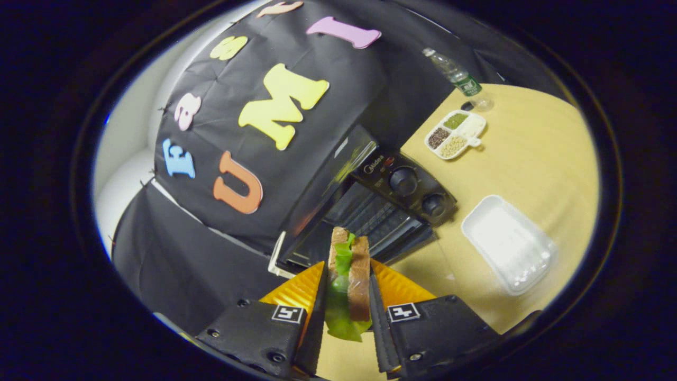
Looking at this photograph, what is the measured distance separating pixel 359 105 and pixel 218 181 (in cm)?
77.2

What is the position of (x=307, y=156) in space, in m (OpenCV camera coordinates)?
(-0.128, -0.161, 0.631)

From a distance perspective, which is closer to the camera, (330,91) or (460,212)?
(460,212)

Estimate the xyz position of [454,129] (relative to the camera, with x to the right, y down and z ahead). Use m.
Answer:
(0.273, -0.175, 0.310)

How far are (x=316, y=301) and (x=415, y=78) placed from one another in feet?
2.213

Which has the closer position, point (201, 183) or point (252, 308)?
point (252, 308)

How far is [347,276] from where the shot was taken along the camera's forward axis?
0.370 ft

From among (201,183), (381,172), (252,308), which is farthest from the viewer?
(201,183)

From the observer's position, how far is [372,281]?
103 mm

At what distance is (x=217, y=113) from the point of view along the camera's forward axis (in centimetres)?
51.6

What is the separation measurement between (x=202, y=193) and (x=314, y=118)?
81.0 cm

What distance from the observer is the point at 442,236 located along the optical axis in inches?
10.13

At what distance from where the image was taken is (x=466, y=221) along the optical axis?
21.4 cm

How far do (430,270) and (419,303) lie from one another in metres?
0.223

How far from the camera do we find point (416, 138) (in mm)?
470

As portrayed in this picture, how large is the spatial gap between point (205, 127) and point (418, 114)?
2.982 ft

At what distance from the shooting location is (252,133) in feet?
1.891

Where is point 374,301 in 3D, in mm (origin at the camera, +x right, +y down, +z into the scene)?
(20, 74, 81)

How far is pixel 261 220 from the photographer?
84.4cm

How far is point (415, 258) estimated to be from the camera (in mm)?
275

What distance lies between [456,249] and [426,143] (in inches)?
12.86

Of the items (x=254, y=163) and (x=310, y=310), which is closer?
(x=310, y=310)

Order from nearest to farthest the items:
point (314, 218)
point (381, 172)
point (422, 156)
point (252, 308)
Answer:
1. point (252, 308)
2. point (381, 172)
3. point (314, 218)
4. point (422, 156)
